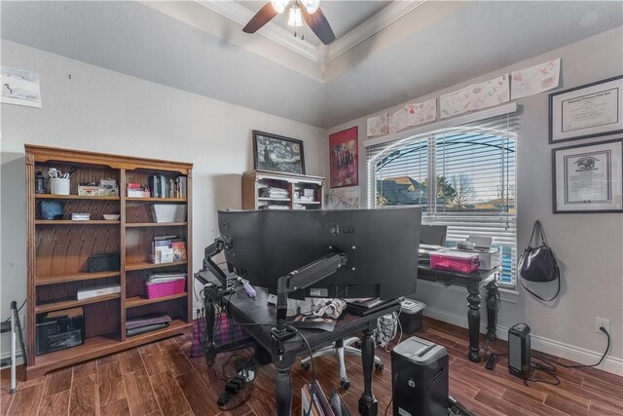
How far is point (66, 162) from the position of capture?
6.91 feet

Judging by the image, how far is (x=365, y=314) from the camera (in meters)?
1.24

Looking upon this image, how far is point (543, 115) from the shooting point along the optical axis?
2.20 m

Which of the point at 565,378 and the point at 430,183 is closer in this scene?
the point at 565,378

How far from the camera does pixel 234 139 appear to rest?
10.8 feet

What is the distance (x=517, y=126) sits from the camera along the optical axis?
236cm

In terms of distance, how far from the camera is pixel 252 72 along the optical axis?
2863 millimetres

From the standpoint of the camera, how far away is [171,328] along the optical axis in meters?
2.48

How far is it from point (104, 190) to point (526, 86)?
3.76 m

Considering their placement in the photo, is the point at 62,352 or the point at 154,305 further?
the point at 154,305

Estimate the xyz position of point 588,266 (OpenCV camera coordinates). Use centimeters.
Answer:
(211, 44, 202)

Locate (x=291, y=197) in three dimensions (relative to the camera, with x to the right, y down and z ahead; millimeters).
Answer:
(-258, -138, 3428)

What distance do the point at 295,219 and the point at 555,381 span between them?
2220 millimetres

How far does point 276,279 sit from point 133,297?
2132 mm

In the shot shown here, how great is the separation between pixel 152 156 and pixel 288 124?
1834 millimetres

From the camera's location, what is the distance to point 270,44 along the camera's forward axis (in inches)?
108

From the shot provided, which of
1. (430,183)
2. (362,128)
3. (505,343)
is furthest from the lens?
(362,128)

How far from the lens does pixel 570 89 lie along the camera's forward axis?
6.77 ft

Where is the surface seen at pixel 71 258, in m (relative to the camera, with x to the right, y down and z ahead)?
(-2.05, 0.43, 2.27)

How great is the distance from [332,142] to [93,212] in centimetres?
305

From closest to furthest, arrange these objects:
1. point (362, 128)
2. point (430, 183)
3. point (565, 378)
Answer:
point (565, 378) < point (430, 183) < point (362, 128)

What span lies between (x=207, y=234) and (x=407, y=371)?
2.46m
